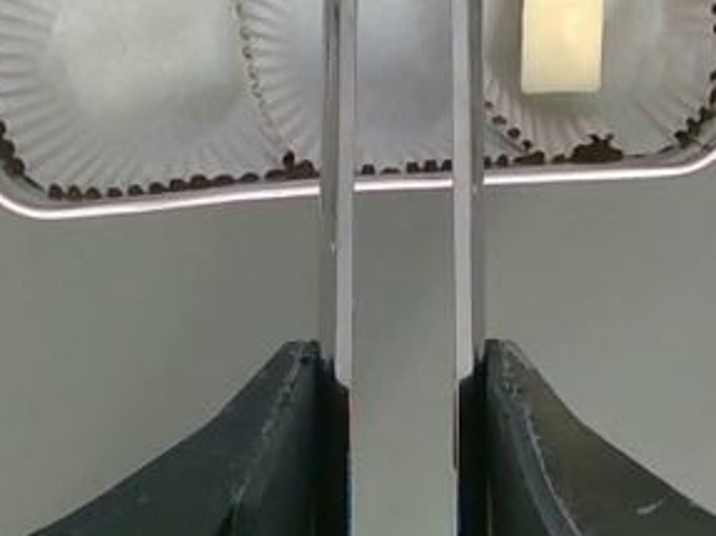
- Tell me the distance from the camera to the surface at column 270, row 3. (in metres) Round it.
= 0.24
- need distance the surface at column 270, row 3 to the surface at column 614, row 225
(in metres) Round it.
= 0.12
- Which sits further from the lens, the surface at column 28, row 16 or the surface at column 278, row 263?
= surface at column 278, row 263
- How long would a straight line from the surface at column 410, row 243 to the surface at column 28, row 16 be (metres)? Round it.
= 0.12
